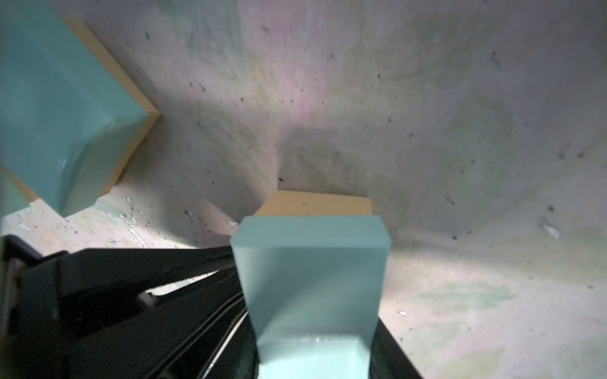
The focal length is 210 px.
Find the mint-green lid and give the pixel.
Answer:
(312, 281)

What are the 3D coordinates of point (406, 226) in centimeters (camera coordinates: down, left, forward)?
(1.4, -4.8, 10.3)

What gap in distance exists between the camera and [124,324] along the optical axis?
0.075 metres

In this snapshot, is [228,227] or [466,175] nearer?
[466,175]

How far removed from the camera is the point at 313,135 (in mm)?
95

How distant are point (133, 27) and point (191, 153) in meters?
0.055

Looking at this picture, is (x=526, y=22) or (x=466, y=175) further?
(x=466, y=175)

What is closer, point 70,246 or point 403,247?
point 403,247

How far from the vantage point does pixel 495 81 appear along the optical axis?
0.235ft

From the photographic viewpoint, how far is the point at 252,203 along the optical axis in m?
0.120

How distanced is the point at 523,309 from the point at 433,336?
4.7cm

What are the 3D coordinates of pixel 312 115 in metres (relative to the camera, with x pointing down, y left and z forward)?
(-0.032, -0.003, 0.091)

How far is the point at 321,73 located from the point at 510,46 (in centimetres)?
6.1

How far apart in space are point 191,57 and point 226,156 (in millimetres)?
42

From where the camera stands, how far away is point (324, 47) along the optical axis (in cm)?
8.0

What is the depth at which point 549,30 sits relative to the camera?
6.4 centimetres

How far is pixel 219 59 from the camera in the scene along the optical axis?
9.1 centimetres

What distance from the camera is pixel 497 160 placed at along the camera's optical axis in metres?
0.081
